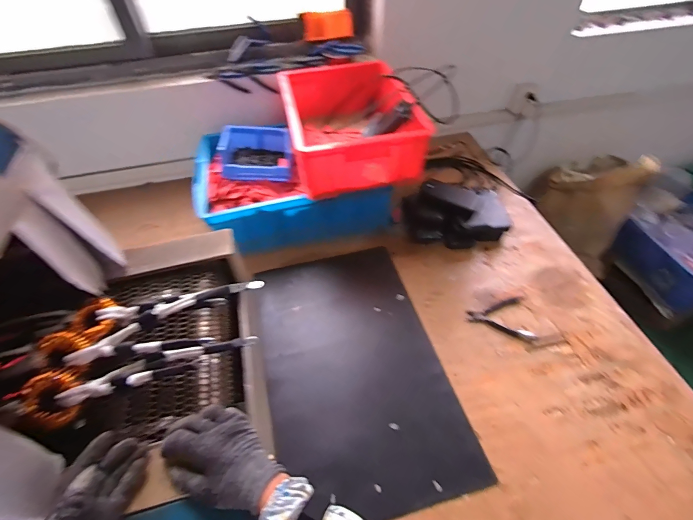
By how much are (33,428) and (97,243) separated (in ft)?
0.990

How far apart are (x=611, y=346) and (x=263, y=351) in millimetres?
748

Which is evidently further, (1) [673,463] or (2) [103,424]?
(1) [673,463]

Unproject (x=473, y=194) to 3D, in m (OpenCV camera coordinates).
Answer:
(0.336, -0.172, 0.923)

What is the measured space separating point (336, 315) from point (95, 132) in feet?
3.529

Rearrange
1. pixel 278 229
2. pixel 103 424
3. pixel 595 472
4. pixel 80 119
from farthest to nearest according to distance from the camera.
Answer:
pixel 80 119 → pixel 278 229 → pixel 595 472 → pixel 103 424

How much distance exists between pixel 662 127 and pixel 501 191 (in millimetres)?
1542

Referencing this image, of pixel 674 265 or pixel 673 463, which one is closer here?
pixel 673 463

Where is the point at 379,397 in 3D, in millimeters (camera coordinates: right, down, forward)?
(66, 272, 691)

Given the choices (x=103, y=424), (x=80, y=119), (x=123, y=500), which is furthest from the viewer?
(x=80, y=119)

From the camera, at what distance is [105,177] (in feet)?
3.542

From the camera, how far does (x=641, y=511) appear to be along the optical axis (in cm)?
55.1

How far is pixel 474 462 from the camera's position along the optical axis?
0.609 metres

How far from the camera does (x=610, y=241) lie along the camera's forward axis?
1.471 m

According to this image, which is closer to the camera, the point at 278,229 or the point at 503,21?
the point at 278,229

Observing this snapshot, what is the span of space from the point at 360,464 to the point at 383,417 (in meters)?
0.092

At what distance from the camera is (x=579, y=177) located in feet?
4.150

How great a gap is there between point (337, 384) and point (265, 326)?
0.203 m

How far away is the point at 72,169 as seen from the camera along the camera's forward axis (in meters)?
1.203

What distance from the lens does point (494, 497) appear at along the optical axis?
0.580 metres

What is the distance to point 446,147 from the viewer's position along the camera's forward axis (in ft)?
3.886

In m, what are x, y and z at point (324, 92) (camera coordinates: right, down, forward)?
(-0.061, -0.463, 0.967)

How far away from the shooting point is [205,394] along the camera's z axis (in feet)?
1.679
